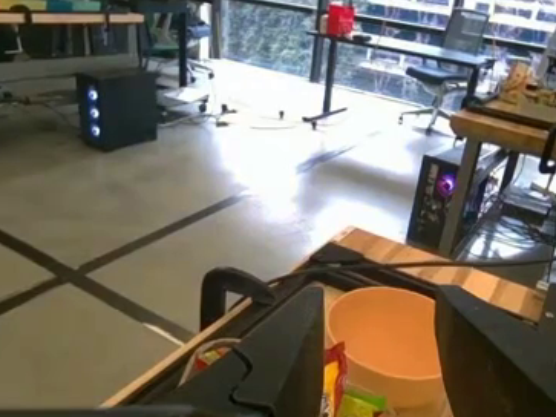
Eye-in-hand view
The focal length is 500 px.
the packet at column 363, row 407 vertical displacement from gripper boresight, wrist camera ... Down: 19.9 centimeters.
